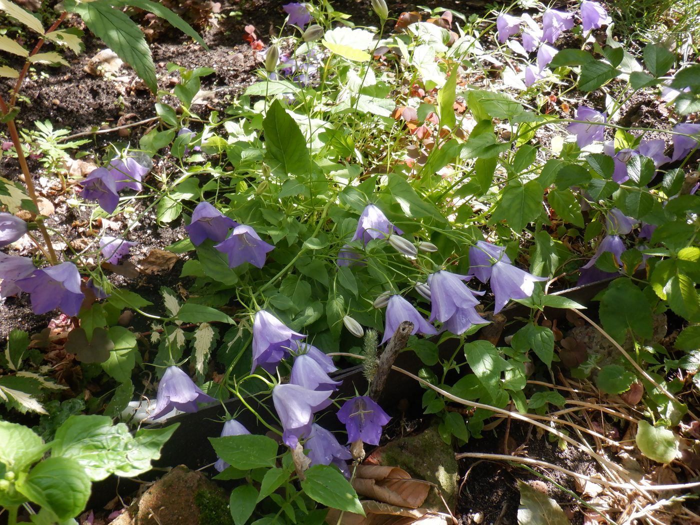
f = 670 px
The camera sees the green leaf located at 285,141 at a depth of 0.477 m.
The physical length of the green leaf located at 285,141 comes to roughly 0.056 m.
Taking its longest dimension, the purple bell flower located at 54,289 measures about 0.048 m.
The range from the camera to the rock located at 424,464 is 0.480 m.
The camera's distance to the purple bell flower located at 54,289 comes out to 0.461 m.
